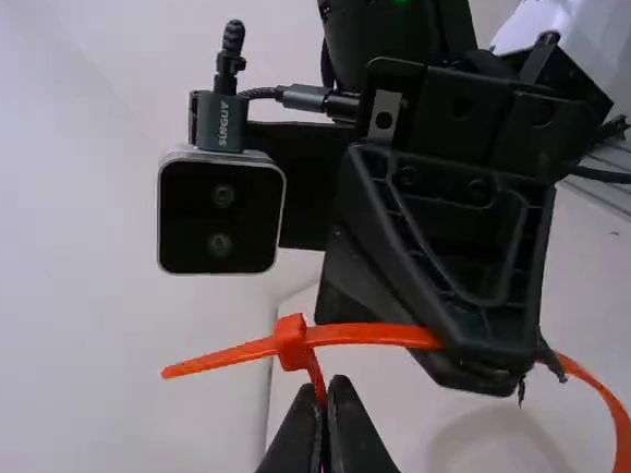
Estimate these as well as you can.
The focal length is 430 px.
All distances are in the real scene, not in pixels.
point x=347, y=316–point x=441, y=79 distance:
8.7 centimetres
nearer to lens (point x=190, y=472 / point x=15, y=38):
point x=190, y=472
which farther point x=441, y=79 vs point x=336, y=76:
point x=336, y=76
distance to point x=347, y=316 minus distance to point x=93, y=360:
-34.2 centimetres
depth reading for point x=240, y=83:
85.1 centimetres
